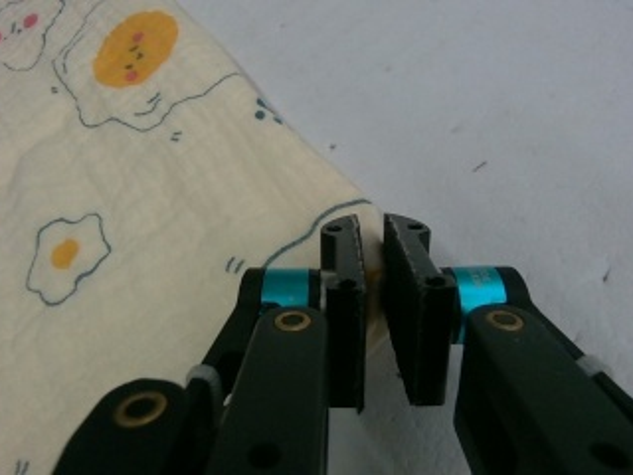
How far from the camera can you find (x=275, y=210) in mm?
114

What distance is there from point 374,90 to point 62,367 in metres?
0.125

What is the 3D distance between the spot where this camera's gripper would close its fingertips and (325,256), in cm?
2.3

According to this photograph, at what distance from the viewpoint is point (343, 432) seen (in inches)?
3.88

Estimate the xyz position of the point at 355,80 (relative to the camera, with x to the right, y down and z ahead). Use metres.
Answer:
(0.013, -0.054, 0.146)

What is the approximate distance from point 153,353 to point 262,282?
0.110 ft

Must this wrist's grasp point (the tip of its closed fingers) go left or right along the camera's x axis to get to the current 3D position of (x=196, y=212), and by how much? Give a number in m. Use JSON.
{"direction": "left", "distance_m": 0.047}

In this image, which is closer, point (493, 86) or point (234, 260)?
point (234, 260)

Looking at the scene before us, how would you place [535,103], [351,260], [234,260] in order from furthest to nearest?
1. [535,103]
2. [234,260]
3. [351,260]

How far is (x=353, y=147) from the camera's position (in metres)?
0.134

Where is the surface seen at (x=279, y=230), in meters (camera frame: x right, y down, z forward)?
(-0.009, -0.002, 0.107)

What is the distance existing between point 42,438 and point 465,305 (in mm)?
110

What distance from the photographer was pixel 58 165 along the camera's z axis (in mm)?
156

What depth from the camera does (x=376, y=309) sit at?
0.095m

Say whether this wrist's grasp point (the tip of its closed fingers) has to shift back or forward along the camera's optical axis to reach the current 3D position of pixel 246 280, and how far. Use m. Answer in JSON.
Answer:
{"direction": "back", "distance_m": 0.026}

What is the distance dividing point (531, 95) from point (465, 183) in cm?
3.7

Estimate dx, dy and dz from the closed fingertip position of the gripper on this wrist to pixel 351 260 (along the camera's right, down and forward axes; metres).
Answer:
(-0.004, -0.004, -0.028)

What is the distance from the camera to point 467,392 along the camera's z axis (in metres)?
0.069

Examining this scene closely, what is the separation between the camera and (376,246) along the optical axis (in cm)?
10.0

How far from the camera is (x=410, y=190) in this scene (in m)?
0.123

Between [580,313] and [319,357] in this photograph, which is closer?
[319,357]

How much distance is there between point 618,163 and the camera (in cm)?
11.3

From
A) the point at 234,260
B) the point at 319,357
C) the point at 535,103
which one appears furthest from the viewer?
the point at 535,103

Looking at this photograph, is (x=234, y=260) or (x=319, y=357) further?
(x=234, y=260)

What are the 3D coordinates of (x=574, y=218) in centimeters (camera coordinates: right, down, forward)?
(6.7, -0.5, 10.9)

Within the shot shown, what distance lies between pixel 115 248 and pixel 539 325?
0.382 ft

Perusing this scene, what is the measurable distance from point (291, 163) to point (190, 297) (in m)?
0.053
